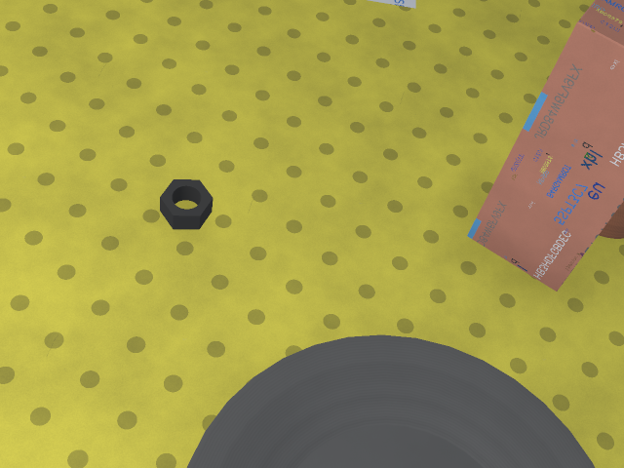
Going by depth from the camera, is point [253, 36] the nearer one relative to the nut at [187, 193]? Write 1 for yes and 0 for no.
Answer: 0
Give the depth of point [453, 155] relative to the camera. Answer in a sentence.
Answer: Judging by eye, point [453, 155] is 68.2 centimeters from the camera.
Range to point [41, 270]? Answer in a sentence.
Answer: Point [41, 270] sits 56.8 centimeters from the camera.
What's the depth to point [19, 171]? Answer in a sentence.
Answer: In this image, the depth of point [19, 171] is roughly 61.1 centimeters.
